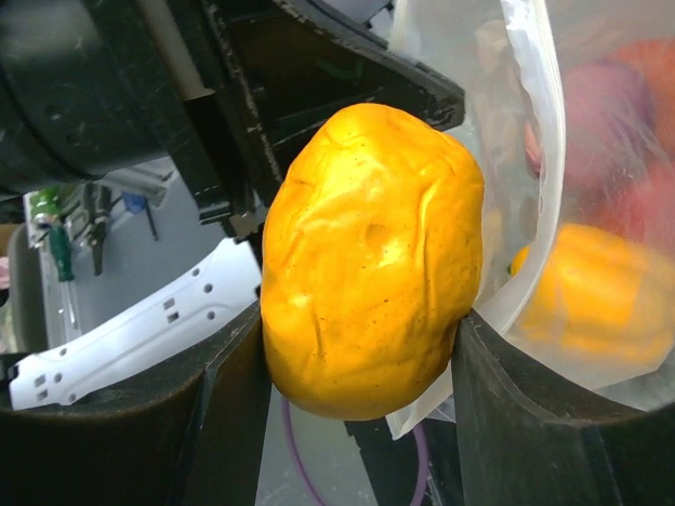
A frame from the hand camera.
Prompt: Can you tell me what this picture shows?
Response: A dark gripper holds a shiny yellow-orange fruit-like object beside a translucent plastic bag with more colourful items in it, with some hand tools on a grey surface in the background.

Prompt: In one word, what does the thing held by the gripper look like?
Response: Fruit

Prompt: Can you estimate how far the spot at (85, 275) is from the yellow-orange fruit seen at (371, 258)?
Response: Around 27.6 inches.

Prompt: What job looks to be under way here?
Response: Moving fruit-like items into or out of a bag

